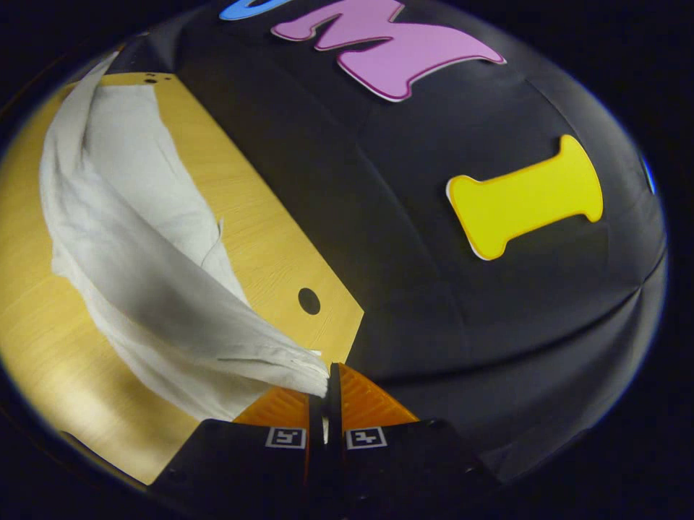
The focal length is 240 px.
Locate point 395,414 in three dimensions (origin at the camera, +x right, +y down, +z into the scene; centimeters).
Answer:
(2.2, 7.2, 7.4)

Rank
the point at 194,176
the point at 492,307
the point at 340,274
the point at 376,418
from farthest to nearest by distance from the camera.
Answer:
the point at 340,274 > the point at 492,307 > the point at 194,176 > the point at 376,418

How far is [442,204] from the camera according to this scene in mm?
337

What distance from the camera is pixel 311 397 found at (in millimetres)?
93

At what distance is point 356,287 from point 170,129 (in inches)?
22.81

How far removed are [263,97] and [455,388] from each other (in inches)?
35.46

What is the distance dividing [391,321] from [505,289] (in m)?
0.28

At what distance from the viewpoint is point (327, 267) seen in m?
0.55

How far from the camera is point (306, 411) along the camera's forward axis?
7.8cm

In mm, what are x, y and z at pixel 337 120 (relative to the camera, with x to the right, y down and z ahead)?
(-9, -261, 316)

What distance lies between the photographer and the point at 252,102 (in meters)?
0.34

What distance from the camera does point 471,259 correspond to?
364mm

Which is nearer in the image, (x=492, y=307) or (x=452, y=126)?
(x=452, y=126)

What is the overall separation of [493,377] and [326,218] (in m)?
0.64

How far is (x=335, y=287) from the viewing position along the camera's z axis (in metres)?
0.54

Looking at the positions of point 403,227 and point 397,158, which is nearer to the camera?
point 397,158

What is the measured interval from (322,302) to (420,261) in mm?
216

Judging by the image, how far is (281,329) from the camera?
336mm

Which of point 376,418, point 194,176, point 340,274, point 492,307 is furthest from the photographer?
point 340,274

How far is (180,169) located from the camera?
28.9 cm

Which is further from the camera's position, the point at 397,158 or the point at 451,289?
the point at 451,289

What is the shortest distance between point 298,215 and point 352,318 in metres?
0.29

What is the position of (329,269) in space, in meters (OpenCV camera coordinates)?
(-0.042, 0.027, 0.552)
